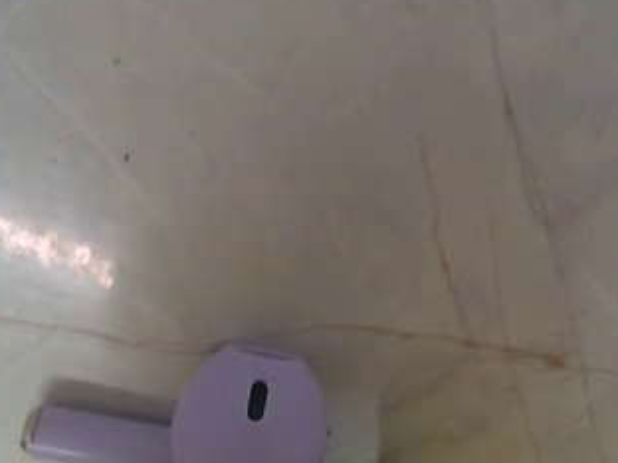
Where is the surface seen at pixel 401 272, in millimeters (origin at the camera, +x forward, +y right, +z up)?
(78, 9, -4)

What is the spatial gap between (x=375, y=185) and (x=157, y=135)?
0.069ft

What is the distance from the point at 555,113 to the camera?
0.233 feet

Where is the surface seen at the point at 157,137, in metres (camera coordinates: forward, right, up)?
(0.073, -0.014, 0.009)

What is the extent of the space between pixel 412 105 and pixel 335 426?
0.123ft

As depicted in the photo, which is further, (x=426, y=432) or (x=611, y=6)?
(x=426, y=432)

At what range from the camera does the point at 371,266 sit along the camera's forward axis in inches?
3.08

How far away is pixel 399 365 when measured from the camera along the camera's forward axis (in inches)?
3.28

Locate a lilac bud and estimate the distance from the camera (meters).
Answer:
(232, 430), 0.078 meters

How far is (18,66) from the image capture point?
7.1cm

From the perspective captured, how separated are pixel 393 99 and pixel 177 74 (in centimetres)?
2.0

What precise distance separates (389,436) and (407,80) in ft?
0.133

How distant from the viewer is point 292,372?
0.080 m

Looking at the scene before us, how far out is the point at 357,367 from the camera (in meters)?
0.084

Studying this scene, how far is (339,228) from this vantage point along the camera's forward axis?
77mm

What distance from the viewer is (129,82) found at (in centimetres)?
7.1
